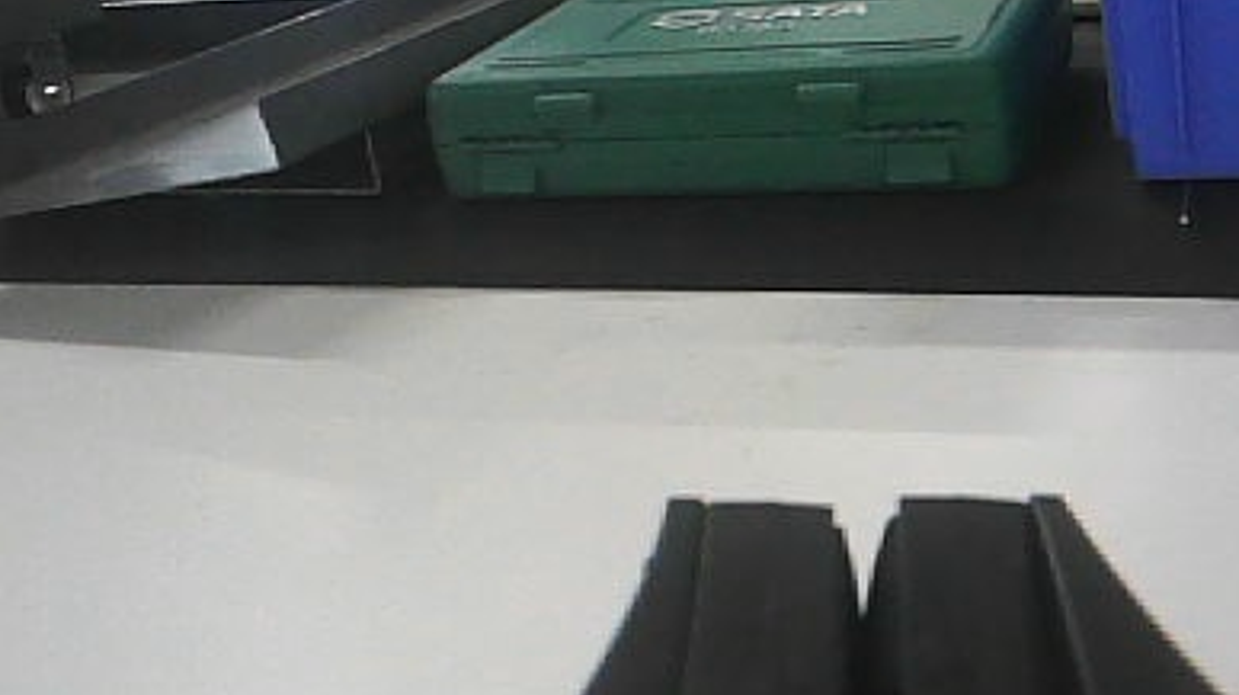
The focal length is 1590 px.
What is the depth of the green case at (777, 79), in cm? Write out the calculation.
True span ≈ 36.3 cm
Endpoints: (429, 89), (1060, 72)
Apparent span = √((1060 - 429)² + (89 - 72)²) = 631 px
Depth = focal length × true span / apparent span = 1590 × 36.3 / 631 = 91.5 cm
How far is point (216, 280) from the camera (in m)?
0.962
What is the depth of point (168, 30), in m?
2.023
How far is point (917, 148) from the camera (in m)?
0.840
